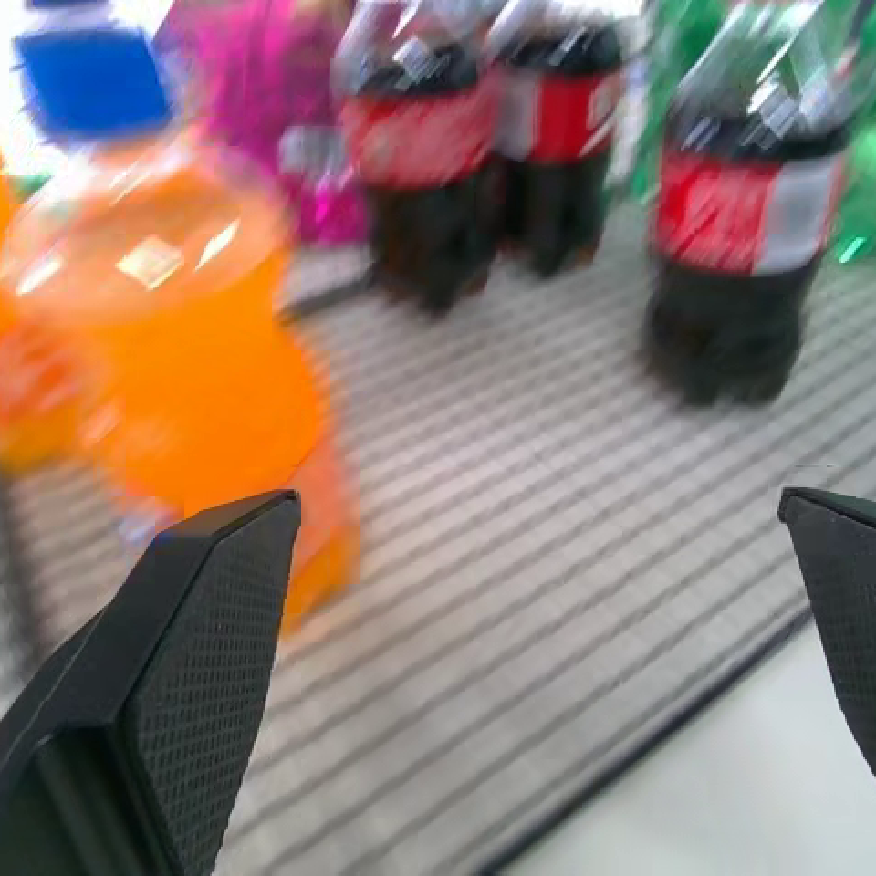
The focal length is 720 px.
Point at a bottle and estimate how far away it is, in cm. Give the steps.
Pixel: (741, 214)
Opposite edges: (661, 187), (830, 215)
Span in the image = √((830 − 661)² + (215 − 187)²) = 171 px
Real span ≈ 5.6 cm
Depth = focal length × real span ÷ span in the image = 720 × 5.6 ÷ 171 = 23.6 cm
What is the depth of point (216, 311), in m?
0.153
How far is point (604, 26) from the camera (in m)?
0.302
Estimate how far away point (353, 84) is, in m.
0.277
